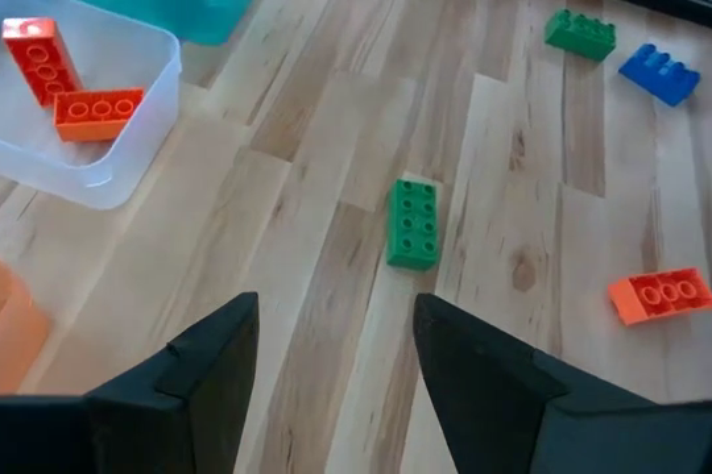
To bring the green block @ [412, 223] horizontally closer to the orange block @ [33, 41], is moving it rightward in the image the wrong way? yes
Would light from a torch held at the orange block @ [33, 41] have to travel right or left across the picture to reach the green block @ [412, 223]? right
